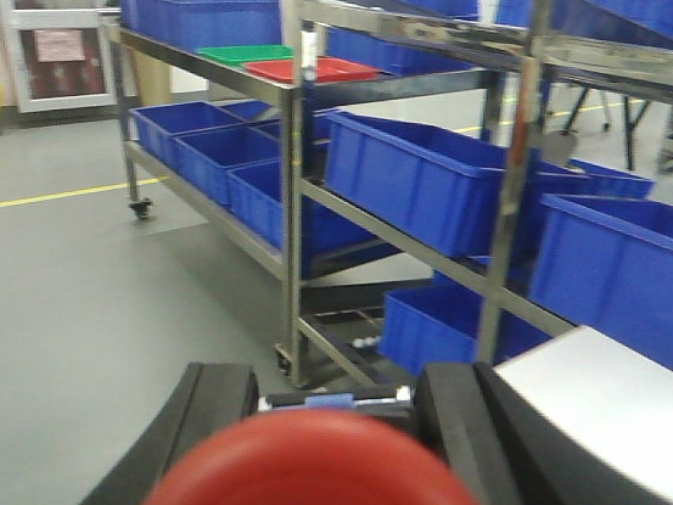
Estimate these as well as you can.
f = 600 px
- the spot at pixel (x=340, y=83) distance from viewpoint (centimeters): 152.5
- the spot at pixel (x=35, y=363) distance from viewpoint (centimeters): 184.8
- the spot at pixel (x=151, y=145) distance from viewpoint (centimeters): 253.6
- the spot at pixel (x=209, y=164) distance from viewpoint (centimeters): 206.6
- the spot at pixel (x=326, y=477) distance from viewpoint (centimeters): 7.0
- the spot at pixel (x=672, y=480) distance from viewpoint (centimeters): 56.6
